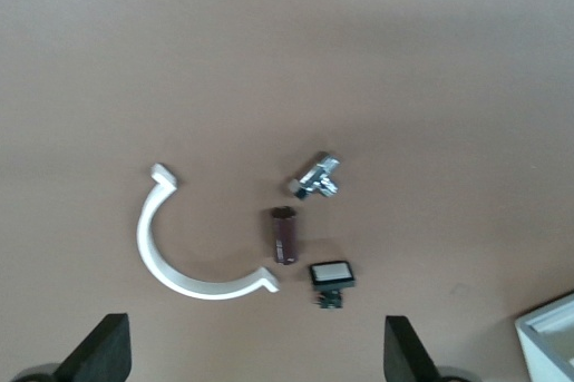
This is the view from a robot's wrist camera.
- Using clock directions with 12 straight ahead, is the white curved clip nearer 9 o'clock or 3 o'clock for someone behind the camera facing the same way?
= 9 o'clock
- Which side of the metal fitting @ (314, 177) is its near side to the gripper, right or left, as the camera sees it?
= left
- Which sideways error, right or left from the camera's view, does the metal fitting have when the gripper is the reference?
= right
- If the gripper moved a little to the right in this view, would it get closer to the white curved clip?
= no
